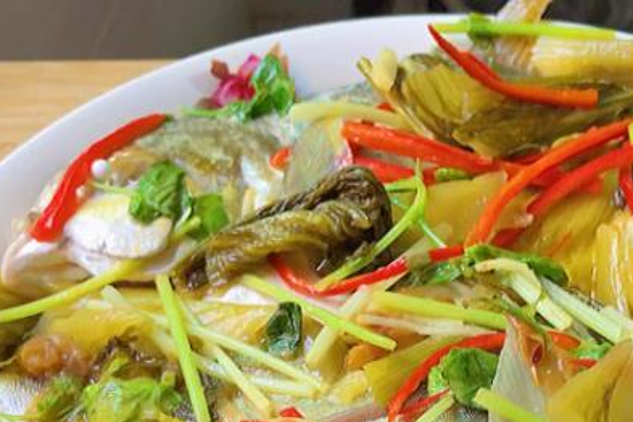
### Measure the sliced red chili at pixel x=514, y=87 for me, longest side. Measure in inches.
2.3

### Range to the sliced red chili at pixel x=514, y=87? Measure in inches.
19.3

